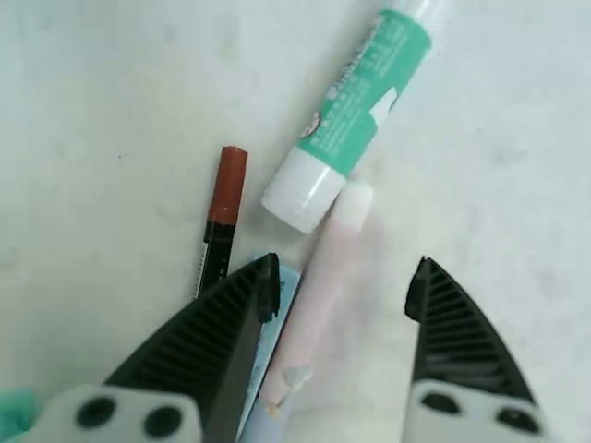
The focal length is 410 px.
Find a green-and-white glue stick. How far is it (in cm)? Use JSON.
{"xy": [355, 111], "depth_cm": 13.9}
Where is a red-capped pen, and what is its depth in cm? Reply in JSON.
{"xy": [222, 208], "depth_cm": 15.2}
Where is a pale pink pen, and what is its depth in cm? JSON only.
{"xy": [322, 286], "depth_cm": 14.9}
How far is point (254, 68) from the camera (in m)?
0.158
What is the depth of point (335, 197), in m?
0.149
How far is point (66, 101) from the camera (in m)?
0.166
